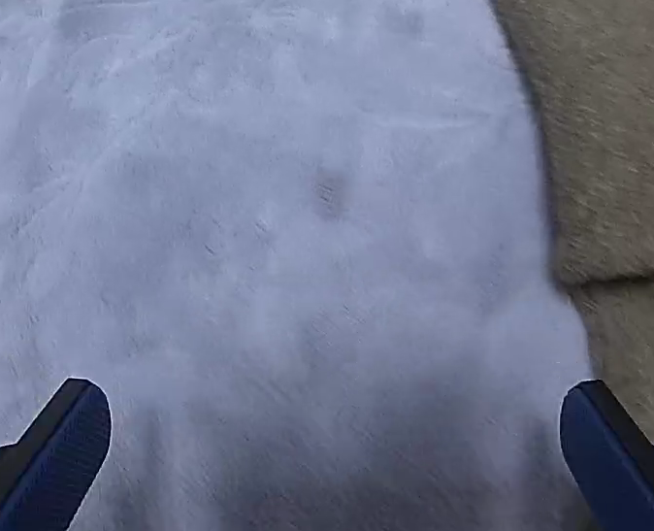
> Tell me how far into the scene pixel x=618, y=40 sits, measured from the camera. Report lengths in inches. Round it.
Roughly 6 in
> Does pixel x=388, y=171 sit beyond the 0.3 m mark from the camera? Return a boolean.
False
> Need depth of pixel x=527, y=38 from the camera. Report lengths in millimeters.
Roughly 147 mm
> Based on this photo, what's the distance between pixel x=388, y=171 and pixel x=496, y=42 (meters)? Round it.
Roughly 0.05 m
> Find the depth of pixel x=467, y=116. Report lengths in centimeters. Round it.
Roughly 15 cm
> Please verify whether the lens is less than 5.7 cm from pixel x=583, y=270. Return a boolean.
False
